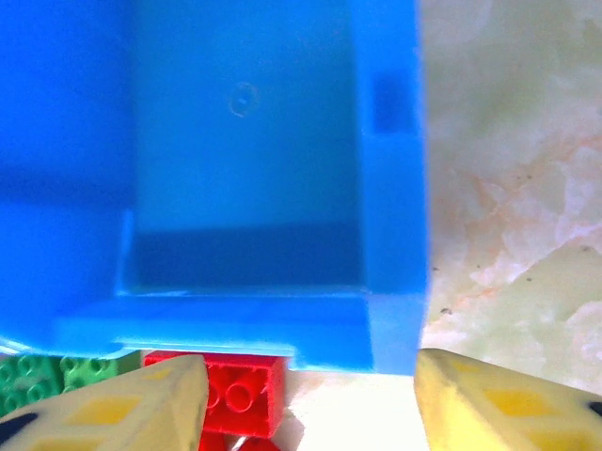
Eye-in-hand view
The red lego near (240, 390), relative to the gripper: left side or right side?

left

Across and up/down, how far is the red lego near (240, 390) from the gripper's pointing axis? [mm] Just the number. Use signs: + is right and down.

[-31, 65]

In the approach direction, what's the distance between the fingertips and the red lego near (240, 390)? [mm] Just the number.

50

